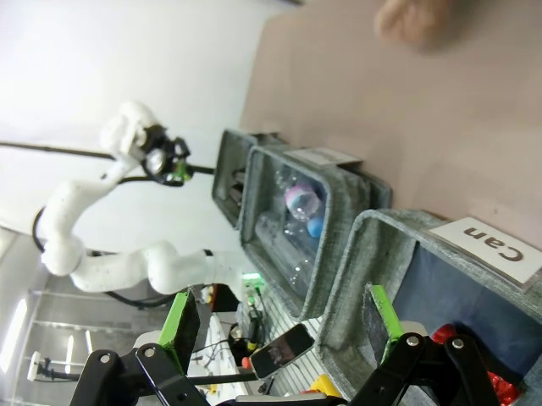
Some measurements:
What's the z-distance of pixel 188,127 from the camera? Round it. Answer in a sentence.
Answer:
Pixel 188,127 sits about 1.41 m away.
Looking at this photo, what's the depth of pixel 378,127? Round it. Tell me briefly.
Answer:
Approximately 0.44 m.
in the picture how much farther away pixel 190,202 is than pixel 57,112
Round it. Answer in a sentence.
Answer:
Pixel 190,202 is 0.51 m farther back.
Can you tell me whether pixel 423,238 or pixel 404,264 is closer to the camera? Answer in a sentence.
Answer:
It looks like pixel 423,238 is nearer.
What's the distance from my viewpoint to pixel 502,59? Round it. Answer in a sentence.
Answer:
The camera is 0.24 m from pixel 502,59.
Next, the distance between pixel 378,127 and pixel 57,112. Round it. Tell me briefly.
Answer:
Roughly 1.41 m.
